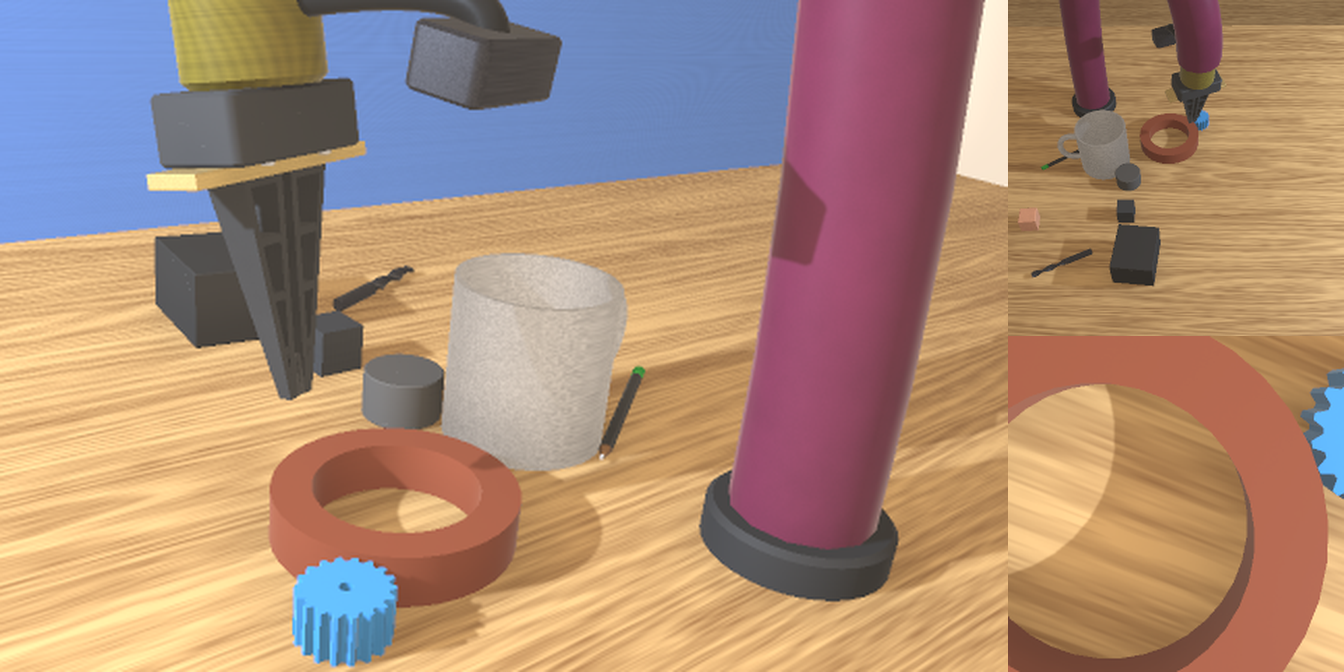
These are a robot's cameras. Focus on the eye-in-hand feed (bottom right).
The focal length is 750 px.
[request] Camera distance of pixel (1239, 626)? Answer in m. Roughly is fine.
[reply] 0.19 m.
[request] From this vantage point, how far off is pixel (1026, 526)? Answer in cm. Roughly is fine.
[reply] 21 cm.
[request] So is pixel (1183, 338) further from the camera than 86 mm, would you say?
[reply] Yep.
